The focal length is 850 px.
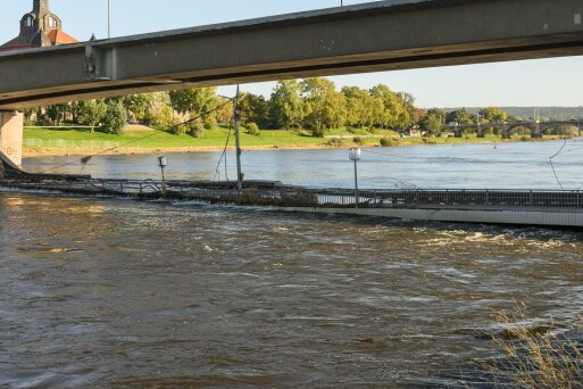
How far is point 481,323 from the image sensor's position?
1633cm

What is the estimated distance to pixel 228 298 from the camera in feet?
60.6

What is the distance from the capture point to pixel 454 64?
4560cm

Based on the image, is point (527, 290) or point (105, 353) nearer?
point (105, 353)

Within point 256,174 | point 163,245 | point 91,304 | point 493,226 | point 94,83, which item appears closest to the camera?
point 91,304

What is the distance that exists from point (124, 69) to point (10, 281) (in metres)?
32.0

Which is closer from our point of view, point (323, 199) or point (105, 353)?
point (105, 353)

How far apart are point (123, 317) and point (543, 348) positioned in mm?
7456

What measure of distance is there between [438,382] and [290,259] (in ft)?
40.5

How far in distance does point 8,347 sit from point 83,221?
21.4m

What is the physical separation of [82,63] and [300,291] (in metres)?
37.1

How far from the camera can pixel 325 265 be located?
77.0ft

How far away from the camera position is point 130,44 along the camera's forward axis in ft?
163

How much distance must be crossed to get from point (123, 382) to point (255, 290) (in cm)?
766

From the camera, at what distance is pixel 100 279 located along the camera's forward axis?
2068 cm

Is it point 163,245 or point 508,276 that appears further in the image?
point 163,245

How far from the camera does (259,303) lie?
18.0 m

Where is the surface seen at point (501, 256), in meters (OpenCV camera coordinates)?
(6.05, 1.75, 25.81)

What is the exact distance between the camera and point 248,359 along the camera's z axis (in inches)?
525

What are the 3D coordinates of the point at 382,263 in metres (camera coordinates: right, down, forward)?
(2.45, 1.86, 24.05)

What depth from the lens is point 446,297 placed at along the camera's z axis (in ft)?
62.2

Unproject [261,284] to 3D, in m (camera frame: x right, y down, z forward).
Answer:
(-0.72, 2.11, 20.25)

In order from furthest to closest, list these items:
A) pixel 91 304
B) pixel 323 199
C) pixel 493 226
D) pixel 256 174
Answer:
pixel 256 174, pixel 323 199, pixel 493 226, pixel 91 304
